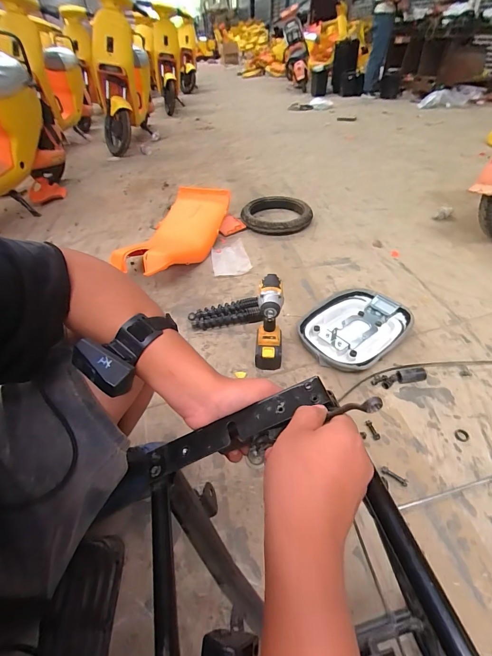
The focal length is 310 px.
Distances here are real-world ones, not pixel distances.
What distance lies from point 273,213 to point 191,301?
861mm

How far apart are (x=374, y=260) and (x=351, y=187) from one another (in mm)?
860

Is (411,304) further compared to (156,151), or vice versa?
(156,151)

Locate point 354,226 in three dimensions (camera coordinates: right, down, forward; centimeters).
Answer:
(55.9, -52.7, 158.9)

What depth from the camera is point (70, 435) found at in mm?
390

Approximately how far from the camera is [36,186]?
1834 mm

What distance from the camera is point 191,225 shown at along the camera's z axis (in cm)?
148.1

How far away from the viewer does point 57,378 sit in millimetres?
385

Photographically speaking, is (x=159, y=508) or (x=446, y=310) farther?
(x=446, y=310)

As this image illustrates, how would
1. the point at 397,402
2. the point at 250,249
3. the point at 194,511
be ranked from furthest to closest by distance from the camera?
the point at 250,249, the point at 397,402, the point at 194,511

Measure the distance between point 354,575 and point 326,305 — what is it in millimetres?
735

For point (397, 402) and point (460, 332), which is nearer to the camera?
point (397, 402)

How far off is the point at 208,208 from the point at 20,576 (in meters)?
1.431

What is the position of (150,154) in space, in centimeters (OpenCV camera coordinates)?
(-75.2, -136.8, 242.6)

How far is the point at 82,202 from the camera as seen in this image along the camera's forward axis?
6.014ft

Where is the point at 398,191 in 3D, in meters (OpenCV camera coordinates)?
(0.933, -0.840, 1.882)

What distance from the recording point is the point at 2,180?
1.630m

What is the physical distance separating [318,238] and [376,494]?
4.572ft

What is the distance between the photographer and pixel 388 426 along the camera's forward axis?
31.10 inches

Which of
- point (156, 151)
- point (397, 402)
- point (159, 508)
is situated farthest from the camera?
point (156, 151)

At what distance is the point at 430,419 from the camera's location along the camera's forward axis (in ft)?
2.572

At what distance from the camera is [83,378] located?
39.1 centimetres

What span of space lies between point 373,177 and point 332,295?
4.544 ft
